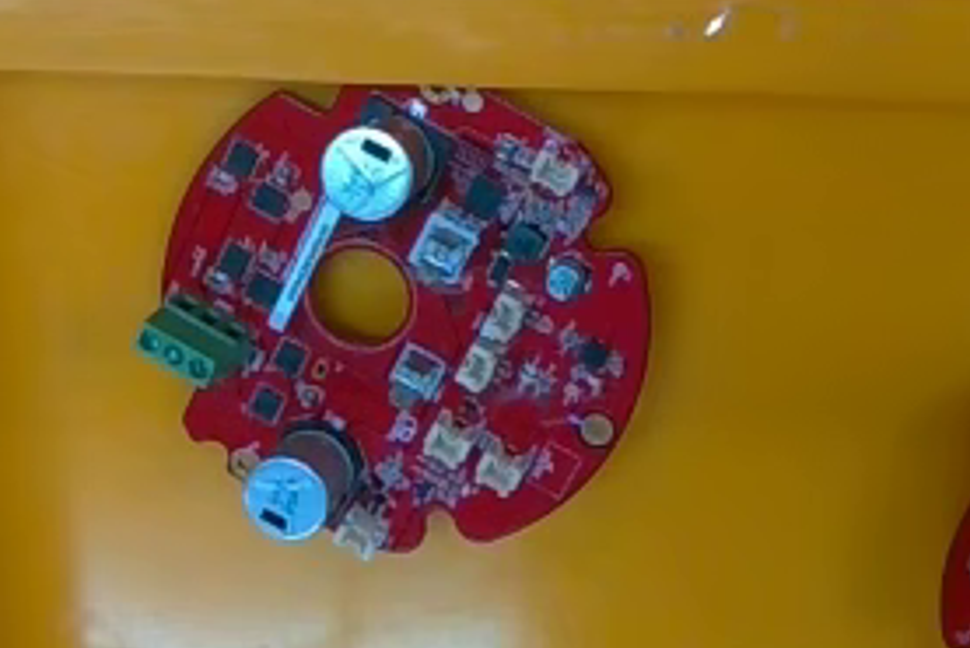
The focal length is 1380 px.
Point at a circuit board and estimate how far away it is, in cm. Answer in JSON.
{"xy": [509, 362], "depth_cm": 25.4}
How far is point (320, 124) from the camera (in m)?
0.248
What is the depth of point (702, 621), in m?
0.289
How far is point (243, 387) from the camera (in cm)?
26.1
